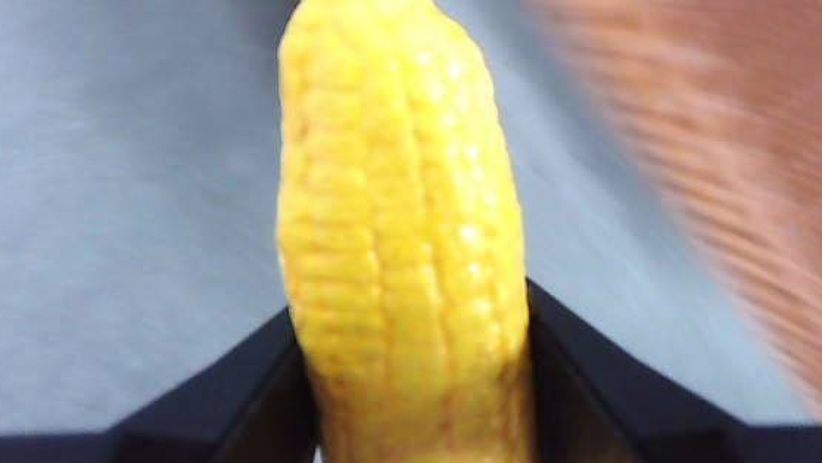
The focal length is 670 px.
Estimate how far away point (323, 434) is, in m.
0.139
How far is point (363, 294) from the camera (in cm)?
12.1
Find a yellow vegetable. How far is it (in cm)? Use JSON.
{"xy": [399, 223], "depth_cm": 11.7}
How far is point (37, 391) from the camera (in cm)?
37.3
